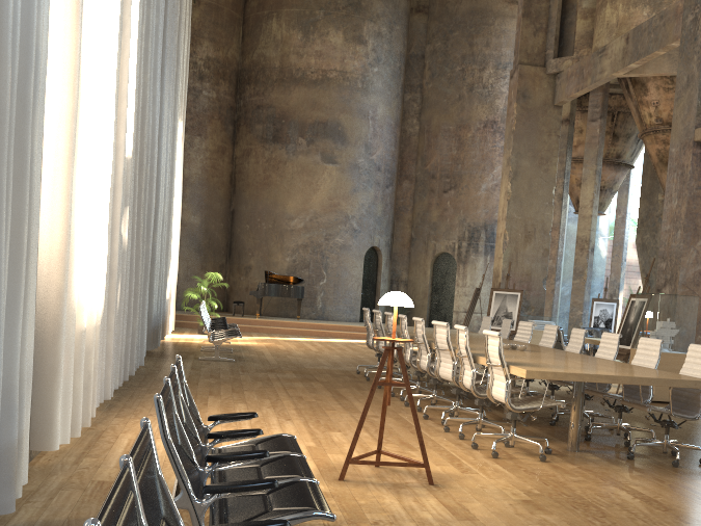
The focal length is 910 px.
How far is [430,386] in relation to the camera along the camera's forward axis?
12809 mm

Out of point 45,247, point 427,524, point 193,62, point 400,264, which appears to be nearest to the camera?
point 427,524

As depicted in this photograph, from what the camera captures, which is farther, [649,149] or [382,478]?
[649,149]

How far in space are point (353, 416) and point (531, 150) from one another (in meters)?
12.8

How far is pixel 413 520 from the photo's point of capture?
16.5ft

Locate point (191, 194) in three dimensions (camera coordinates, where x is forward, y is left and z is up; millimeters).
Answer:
(26337, 4479, 1881)

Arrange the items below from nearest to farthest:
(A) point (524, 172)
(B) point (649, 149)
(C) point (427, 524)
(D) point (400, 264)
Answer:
(C) point (427, 524), (B) point (649, 149), (A) point (524, 172), (D) point (400, 264)

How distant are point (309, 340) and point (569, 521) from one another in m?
16.8

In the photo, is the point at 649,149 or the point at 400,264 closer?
the point at 649,149

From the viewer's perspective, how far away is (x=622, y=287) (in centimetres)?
2496

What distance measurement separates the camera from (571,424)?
7.88 metres

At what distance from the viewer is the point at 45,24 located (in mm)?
4950

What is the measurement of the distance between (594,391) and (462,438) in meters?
1.45

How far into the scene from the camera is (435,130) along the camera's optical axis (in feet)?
92.5

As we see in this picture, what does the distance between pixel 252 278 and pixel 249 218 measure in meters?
1.73

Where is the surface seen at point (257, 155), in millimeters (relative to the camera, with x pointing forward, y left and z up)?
(27022, 2690, 3061)

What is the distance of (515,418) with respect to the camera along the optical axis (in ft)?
24.5

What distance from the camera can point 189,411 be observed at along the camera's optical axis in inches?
191

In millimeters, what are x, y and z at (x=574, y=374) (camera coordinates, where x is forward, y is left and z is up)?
(6973, -1738, -862)

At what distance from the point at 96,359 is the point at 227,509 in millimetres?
4018

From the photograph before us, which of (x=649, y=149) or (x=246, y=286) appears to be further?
(x=246, y=286)

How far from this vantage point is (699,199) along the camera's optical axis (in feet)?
45.2

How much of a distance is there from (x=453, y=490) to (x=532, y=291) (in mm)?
15104
